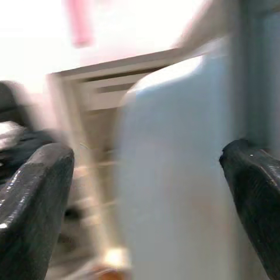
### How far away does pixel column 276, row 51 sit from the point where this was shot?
about 83 mm

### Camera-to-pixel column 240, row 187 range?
about 83 mm

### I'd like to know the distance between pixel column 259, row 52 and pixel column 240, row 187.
about 49 mm

